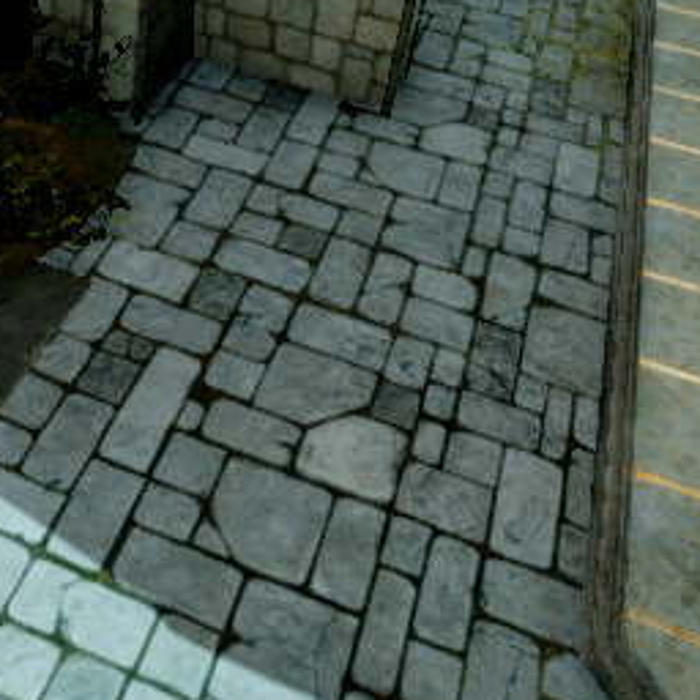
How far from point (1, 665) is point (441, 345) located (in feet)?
14.0

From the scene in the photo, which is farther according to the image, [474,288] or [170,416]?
[474,288]

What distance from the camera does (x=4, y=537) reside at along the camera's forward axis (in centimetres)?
632

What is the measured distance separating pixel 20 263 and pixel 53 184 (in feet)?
3.05

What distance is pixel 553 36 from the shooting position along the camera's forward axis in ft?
38.6

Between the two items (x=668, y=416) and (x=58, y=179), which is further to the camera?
(x=58, y=179)

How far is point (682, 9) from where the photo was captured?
39.9ft

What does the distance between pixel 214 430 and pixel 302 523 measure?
994mm

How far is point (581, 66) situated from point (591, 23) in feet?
4.12

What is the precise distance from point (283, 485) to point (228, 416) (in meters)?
0.71

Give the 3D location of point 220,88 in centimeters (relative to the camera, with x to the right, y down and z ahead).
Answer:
(-154, -311, 993)

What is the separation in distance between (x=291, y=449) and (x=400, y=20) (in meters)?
4.91

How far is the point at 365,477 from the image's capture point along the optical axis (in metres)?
7.14

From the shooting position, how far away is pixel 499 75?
432 inches

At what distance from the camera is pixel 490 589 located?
22.2ft

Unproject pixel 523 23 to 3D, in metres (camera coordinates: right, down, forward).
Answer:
(2.42, -4.58, 11.91)

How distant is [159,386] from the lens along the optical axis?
7.31 metres

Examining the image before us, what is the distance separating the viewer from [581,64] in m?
11.4

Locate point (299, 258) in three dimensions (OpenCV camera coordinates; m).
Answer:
(-0.50, -0.92, 8.44)

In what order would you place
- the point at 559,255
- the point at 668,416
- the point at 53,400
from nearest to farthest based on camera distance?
the point at 53,400
the point at 668,416
the point at 559,255

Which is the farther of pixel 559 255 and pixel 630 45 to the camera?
pixel 630 45

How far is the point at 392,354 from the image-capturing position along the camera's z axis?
7.91m

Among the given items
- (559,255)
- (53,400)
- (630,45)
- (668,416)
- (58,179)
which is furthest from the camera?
(630,45)
